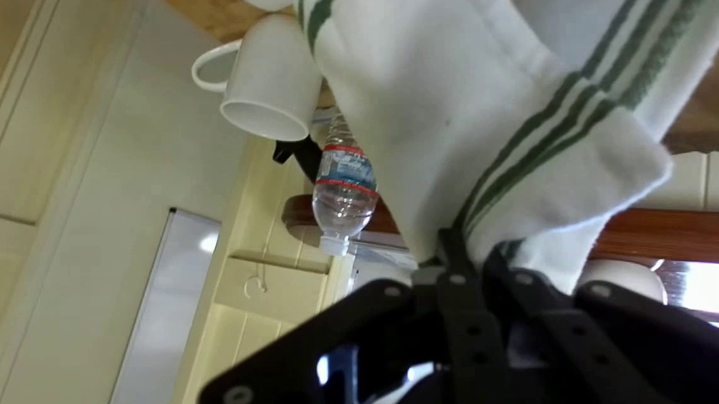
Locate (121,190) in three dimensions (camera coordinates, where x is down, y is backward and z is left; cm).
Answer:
(-3.5, -151.2, 75.9)

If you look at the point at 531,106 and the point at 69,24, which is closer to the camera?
the point at 531,106

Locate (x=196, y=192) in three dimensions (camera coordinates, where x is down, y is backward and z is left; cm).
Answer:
(-3.3, -171.9, 59.2)

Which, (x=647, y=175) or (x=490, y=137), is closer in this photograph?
(x=647, y=175)

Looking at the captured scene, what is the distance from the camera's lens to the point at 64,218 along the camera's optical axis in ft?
4.552

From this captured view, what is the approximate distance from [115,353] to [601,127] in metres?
1.688

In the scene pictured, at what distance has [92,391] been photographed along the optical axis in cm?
145.0

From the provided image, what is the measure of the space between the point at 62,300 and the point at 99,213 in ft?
0.896

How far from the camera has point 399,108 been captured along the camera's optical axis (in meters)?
0.158

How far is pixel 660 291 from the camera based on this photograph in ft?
1.335

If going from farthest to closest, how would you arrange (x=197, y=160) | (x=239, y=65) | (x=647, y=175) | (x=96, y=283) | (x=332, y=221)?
(x=197, y=160)
(x=96, y=283)
(x=332, y=221)
(x=239, y=65)
(x=647, y=175)

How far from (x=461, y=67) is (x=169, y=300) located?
1692mm

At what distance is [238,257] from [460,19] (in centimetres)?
76.4

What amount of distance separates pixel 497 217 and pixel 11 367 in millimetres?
1582

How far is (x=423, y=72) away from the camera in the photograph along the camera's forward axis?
0.152 m

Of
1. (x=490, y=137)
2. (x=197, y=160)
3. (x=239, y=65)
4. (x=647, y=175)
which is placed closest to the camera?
(x=647, y=175)

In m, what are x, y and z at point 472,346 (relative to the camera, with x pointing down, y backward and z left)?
(0.029, -0.090, -0.022)

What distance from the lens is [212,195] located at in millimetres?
1770

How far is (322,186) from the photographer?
0.444m

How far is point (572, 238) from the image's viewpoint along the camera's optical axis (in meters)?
0.146

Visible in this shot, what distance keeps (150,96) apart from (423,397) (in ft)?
5.587

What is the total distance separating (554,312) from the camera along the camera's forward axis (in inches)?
4.02

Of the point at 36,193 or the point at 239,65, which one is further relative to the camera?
the point at 36,193
